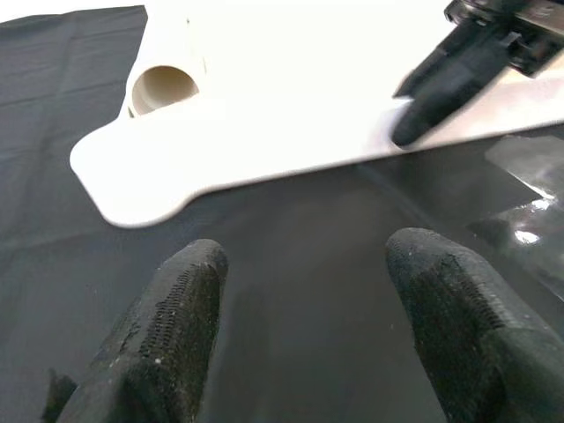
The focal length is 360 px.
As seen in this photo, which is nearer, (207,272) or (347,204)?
(207,272)

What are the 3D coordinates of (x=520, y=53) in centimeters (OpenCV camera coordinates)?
(11.0, -7.4, 16.8)

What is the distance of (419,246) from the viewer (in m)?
0.086

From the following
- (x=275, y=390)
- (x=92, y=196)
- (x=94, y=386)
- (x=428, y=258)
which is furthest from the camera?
(x=92, y=196)

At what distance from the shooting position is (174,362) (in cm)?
6.2

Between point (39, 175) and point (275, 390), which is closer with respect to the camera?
point (275, 390)

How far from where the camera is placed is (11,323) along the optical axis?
0.555 ft

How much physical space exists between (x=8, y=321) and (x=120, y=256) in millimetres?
56

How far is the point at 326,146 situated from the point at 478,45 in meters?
0.091

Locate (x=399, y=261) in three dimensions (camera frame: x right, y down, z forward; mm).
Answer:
(29, 13, 90)

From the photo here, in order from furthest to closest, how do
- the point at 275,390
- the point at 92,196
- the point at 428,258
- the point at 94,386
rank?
the point at 92,196, the point at 275,390, the point at 428,258, the point at 94,386

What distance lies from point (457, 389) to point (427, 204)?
156 mm

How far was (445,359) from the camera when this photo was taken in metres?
0.071

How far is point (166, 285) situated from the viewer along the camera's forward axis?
0.073 metres

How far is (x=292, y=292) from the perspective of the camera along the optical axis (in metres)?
0.171

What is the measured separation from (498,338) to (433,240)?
1.14 inches

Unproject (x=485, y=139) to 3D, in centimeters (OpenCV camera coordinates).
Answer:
(13.8, -5.0, 24.8)

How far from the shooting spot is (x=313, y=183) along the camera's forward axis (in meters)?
0.224

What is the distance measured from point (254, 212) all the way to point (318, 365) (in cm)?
9.6

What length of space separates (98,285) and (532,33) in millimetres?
239

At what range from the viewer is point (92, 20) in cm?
50.9

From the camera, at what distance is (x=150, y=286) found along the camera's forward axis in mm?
73

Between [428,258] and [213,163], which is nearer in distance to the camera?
[428,258]
